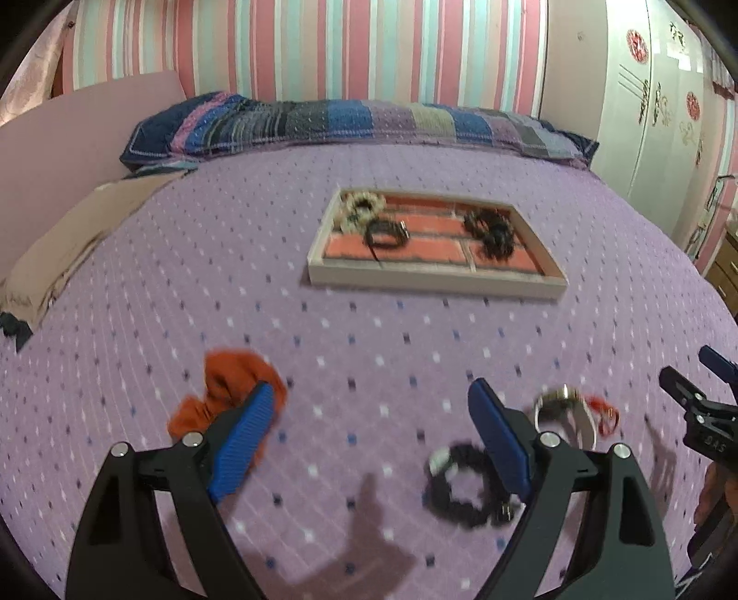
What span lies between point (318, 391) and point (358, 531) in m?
0.122

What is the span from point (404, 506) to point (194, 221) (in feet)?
1.912

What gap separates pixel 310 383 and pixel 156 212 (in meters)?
0.637

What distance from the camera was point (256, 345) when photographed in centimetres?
26.6

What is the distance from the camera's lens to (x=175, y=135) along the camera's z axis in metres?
0.865

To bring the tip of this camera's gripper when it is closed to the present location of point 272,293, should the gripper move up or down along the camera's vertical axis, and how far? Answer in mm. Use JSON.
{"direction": "up", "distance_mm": 46}

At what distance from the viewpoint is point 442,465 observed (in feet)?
0.584

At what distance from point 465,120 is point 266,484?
1259 millimetres

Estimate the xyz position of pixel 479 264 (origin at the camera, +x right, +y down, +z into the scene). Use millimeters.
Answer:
(155, -54, 379)

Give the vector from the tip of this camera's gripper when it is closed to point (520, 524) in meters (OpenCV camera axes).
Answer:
(0.034, 0.015, -0.088)

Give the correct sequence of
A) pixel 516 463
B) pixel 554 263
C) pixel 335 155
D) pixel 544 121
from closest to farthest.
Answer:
pixel 516 463 < pixel 554 263 < pixel 335 155 < pixel 544 121

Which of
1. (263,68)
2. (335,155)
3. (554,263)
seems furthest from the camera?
(263,68)

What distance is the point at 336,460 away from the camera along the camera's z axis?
18.7cm

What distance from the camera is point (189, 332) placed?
27.2 centimetres

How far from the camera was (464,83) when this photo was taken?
4.122ft

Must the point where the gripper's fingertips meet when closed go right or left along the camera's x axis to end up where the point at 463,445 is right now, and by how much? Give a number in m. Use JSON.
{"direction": "right", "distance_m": 0.070}

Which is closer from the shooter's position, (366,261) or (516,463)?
(516,463)

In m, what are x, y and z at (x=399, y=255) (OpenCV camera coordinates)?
(0.040, -0.065, 0.387)

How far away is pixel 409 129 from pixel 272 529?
1.149 m

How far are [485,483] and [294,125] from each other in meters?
1.143

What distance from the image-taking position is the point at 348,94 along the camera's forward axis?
4.308 feet

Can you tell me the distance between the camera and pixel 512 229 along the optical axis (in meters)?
0.439

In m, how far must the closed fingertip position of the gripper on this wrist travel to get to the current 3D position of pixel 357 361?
0.130

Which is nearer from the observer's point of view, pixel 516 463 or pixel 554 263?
pixel 516 463

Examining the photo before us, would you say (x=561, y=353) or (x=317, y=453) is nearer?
(x=317, y=453)

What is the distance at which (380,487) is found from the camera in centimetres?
17.3

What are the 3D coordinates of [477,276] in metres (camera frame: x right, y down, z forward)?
(0.123, -0.030, 0.308)
